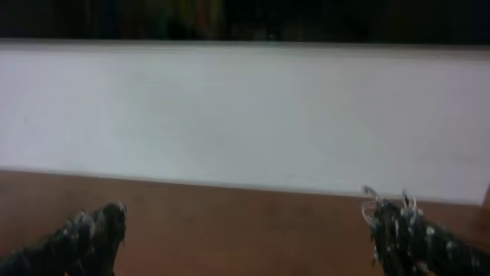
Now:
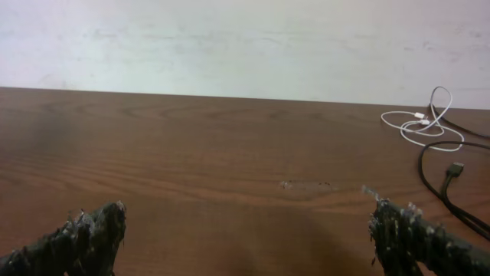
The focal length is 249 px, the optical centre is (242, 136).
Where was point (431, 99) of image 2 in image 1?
[406, 190]
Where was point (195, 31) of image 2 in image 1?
[202, 133]
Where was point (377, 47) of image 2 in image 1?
[355, 148]
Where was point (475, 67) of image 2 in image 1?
[437, 166]
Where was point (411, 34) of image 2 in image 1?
[381, 139]
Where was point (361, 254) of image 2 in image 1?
out of view
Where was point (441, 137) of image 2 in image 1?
hidden
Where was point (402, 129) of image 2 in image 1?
hidden
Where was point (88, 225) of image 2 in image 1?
on the gripper
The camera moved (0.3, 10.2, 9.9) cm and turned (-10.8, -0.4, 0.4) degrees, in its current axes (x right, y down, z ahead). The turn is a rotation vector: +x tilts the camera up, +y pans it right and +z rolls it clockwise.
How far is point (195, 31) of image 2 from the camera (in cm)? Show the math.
Match in image 1: (202, 133)
Lens distortion: small
Corrected for the turn = (202, 133) rotated by (10.8, 0.4, -0.4) degrees = (203, 86)
Disparity in y = 86 - 31 = 55 px
Pixels from centre = 86 - 136 = -50 px
Depth = (focal length × move down - pixels from centre × move ahead) / disparity = (249 × 10.2 - (-50) × 9.9) / 55 = (2539.8 - (-495)) / 55 = 3034.8 / 55 = 55.2 cm
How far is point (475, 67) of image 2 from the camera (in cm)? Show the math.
Match in image 1: (437, 166)
Lens distortion: small
Corrected for the turn = (437, 166) rotated by (10.8, 0.4, -0.4) degrees = (439, 118)
Disparity in y = 118 - 67 = 51 px
Pixels from centre = 118 - 136 = -18 px
Depth = (focal length × move down - pixels from centre × move ahead) / disparity = (249 × 10.2 - (-18) × 9.9) / 51 = (2539.8 - (-178.2)) / 51 = 2718 / 51 = 53.3 cm
